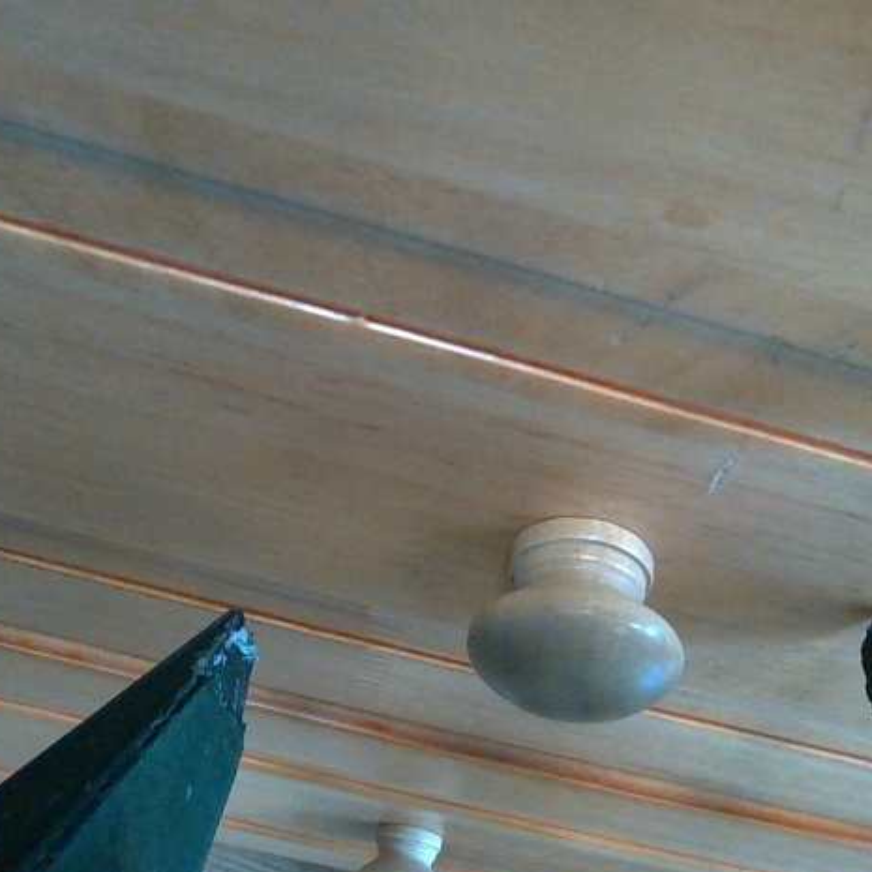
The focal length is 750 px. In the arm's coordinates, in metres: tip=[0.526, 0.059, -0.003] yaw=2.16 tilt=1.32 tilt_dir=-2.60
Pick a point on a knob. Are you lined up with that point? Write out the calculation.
Knob: pixel (576, 636)
Spot straight below the gripper: (543, 626)
Error right in the image ~ -0.001 m
Error up in the image ~ -0.012 m
Image right, in the arm's axes = (cos(yaw), sin(yaw)) = (cos(2.16), sin(2.16)) = (-0.556, 0.831)
Image up, in the arm's axes = (-sin(yaw), cos(yaw)) = (-0.831, -0.556)
Move = error right * image right + error up * image up = -0.001 * (-0.556, 0.831) + (-0.012) * (-0.831, -0.556) = (0.011, 0.006) m
Goal = tip + move = (0.526, 0.059) + (0.011, 0.006) = (0.537, 0.065) m
Length of the move = sqrt(0.011**2 + 0.006**2) = 0.013 m
Lined up (within 0.02 m)? 0.013 < 0.02, so yes
